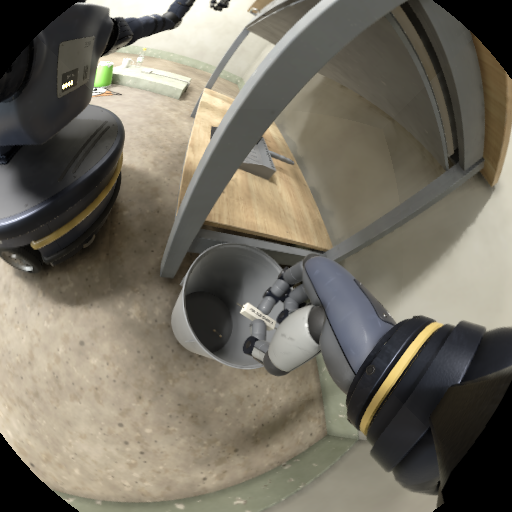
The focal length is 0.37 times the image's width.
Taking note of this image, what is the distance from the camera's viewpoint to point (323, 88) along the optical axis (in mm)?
788

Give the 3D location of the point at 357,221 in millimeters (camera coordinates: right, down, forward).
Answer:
(388, -132, 637)

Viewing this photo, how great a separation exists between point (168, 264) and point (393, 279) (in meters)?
0.678

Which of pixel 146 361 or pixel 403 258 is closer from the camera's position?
pixel 146 361

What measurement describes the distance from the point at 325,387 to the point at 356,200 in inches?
30.56

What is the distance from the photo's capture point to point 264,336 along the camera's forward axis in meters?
0.151

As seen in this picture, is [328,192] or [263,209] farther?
[328,192]

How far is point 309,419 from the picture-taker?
52.6 cm

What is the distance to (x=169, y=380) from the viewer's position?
386 millimetres

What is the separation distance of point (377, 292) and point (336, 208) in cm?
38.2

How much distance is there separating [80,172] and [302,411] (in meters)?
0.985

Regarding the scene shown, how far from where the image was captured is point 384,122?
1.668ft

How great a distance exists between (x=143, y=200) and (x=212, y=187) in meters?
0.487

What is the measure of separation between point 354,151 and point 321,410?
1.126m

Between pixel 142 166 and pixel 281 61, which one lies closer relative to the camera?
pixel 281 61

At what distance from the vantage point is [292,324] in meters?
0.096

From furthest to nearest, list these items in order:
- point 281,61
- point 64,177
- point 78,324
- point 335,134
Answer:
1. point 335,134
2. point 78,324
3. point 64,177
4. point 281,61

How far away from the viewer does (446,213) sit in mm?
347

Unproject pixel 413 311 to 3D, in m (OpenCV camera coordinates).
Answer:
(0.488, 0.172, 0.418)

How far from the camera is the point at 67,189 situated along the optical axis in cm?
20.8

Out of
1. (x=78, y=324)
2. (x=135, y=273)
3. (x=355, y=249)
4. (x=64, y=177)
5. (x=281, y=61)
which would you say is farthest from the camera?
(x=355, y=249)

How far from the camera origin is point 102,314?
0.361 meters

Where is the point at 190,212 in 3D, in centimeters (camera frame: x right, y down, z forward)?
(-10.7, -7.1, 28.8)
